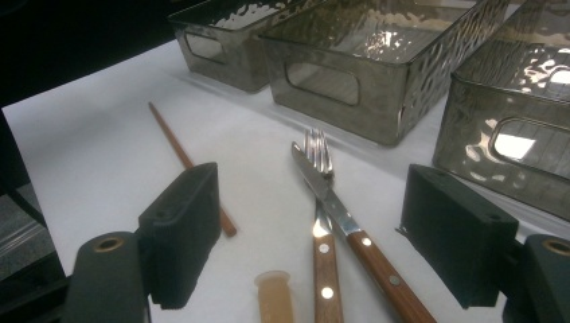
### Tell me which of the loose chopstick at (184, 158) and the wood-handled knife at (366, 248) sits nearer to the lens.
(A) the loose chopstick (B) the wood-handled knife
B

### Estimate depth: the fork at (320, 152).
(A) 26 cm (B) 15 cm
A

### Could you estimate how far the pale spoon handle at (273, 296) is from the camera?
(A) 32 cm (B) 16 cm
B

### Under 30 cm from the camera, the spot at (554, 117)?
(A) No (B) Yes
B

